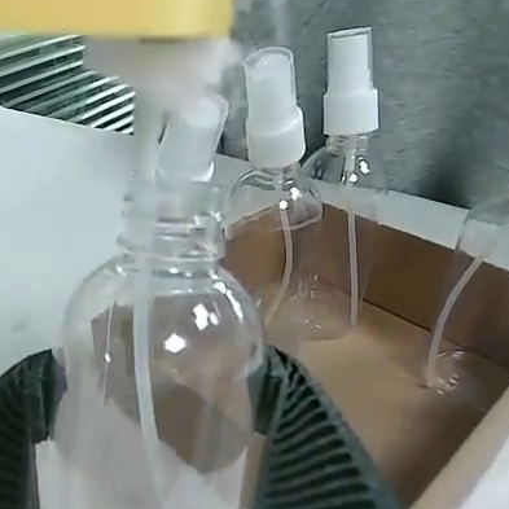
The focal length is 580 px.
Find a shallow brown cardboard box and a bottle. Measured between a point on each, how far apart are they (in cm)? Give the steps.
Shallow brown cardboard box: at (433, 443), depth ≈ 26.5 cm
Bottle: at (346, 171), depth ≈ 26.3 cm
Difference in the image plane ≈ 12.9 cm
Depth difference = 26.5 − 26.3 = 0.2 cm
Total distance = √(difference in the image plane² + depth difference²) = √(12.9² + 0.2²) = 12.9 cm
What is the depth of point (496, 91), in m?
0.358
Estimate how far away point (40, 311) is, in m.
0.350
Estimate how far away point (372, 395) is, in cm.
28.9
